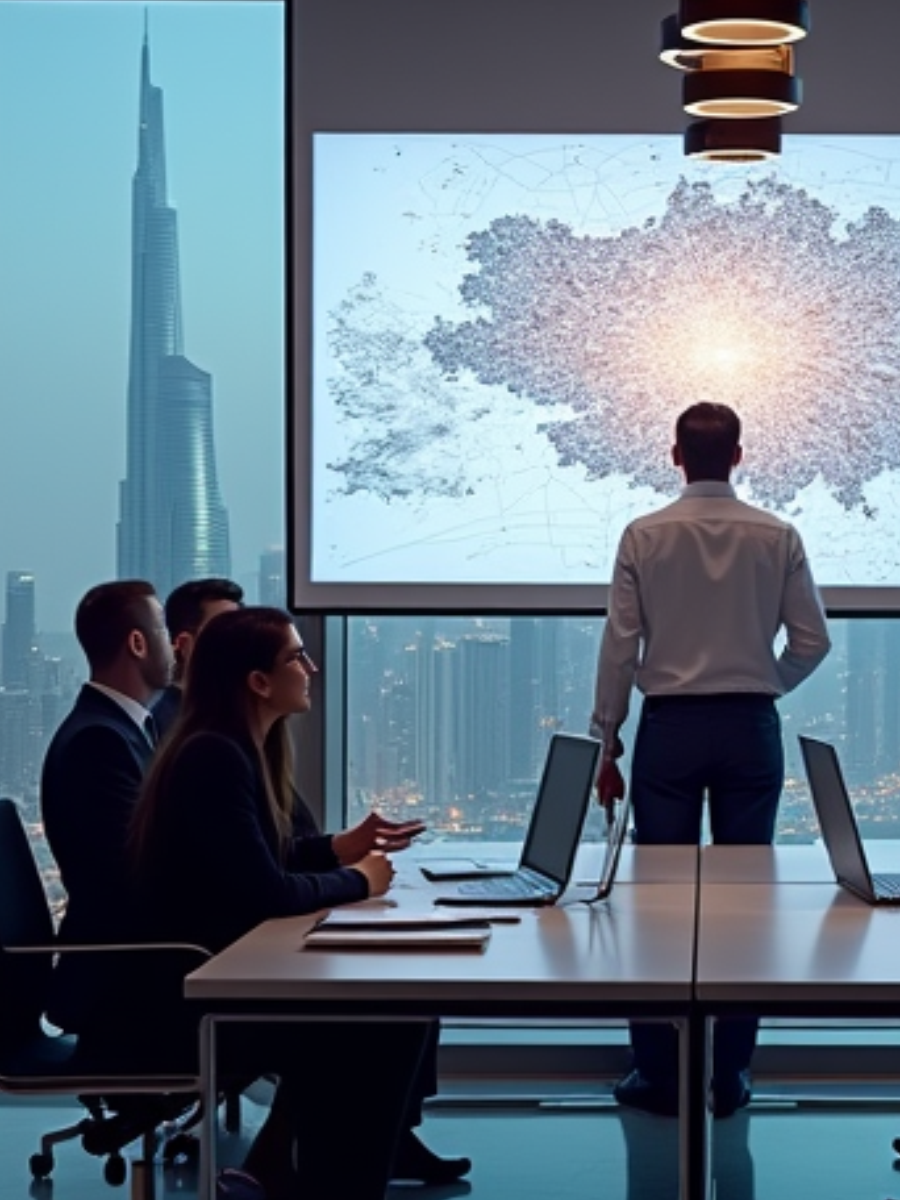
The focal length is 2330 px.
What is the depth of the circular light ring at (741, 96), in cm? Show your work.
Endpoints: (682, 93), (801, 94)
Actual size ≈ 28.5 cm
Size in pixels = √((801 - 682)² + (94 - 93)²) = 119 px
Depth = focal length · actual size / size in pixels = 2330 · 28.5 / 119 = 558.0 cm
